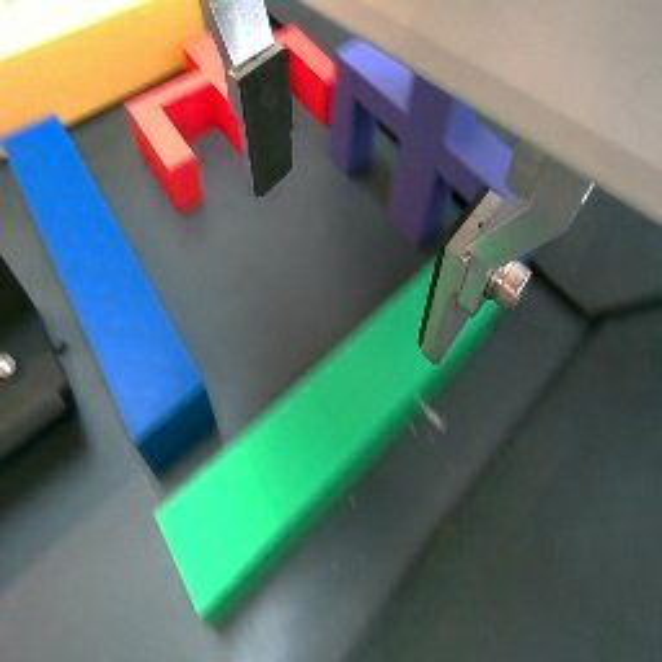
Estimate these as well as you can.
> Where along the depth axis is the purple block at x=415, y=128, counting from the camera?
Depth: 24.7 centimeters.
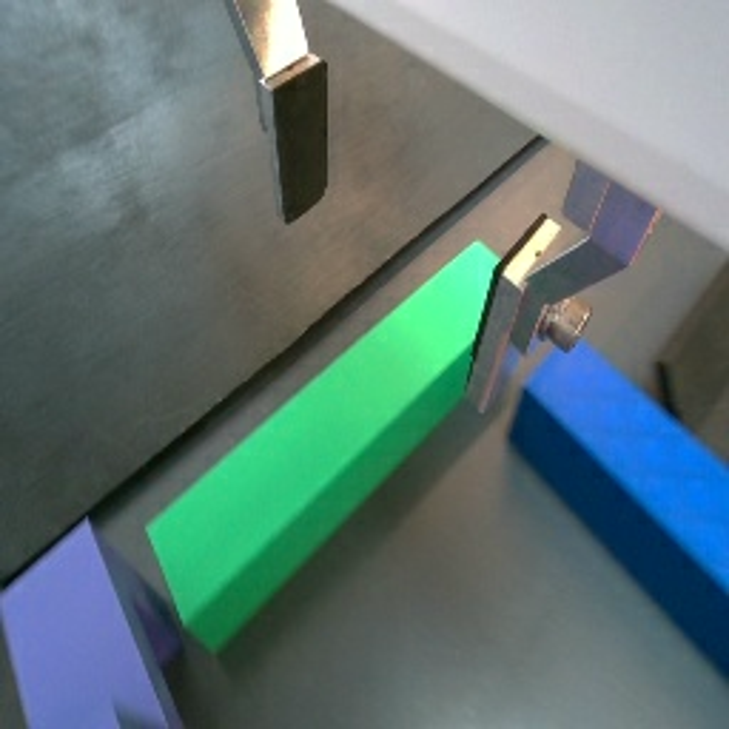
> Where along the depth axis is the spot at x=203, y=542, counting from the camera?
Depth: 17.8 centimeters.
